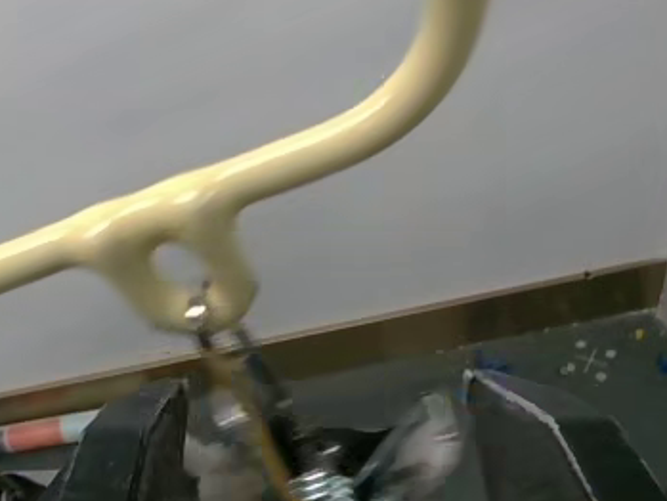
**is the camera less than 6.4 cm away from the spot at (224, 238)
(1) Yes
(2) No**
2

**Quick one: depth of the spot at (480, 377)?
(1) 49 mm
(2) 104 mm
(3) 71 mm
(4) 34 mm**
2

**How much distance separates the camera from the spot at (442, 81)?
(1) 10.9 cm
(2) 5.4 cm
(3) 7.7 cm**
1

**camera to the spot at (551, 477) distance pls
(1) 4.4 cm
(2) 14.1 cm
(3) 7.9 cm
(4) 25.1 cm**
3

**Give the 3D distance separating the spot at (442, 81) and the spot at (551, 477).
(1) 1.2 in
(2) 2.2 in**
2

